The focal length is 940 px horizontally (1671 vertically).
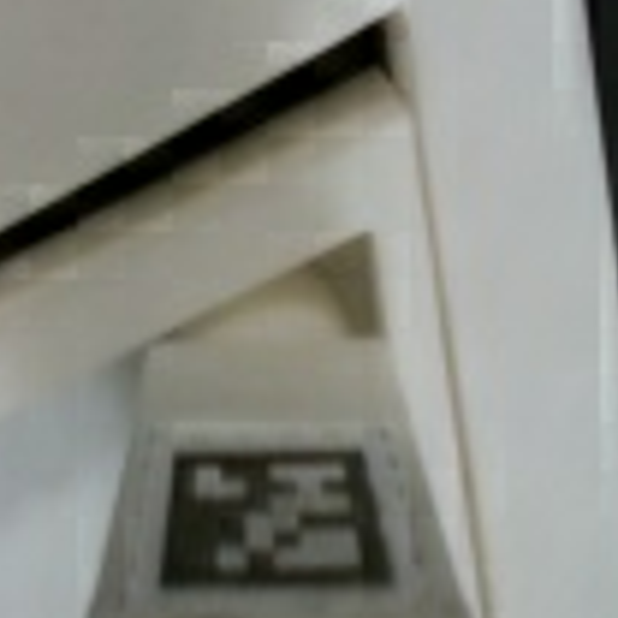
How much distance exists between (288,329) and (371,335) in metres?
0.011

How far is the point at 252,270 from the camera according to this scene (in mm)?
120

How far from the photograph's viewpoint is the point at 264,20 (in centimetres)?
11.5

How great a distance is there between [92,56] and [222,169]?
1.8 cm

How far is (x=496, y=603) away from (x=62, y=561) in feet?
0.225

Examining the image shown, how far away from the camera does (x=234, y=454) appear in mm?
102

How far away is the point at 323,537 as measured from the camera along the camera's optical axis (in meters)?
0.090

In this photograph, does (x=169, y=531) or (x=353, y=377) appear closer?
(x=169, y=531)

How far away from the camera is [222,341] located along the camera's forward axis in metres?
0.126

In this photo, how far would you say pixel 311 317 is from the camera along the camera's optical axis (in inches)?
5.01

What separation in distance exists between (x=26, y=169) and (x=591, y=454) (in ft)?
0.245

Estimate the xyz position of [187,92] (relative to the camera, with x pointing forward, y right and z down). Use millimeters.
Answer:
(116, -15, -15)

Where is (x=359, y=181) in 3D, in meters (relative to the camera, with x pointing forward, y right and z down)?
(0.118, 0.006, -0.009)

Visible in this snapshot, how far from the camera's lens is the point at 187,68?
115 mm

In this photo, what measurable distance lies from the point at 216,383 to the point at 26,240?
30 millimetres

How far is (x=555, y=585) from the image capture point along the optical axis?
0.125 metres

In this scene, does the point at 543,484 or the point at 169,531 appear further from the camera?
the point at 543,484

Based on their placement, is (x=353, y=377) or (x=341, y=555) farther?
(x=353, y=377)

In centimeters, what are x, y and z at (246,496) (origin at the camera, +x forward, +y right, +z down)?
(9.6, -0.6, 1.1)

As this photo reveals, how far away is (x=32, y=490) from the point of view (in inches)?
5.78
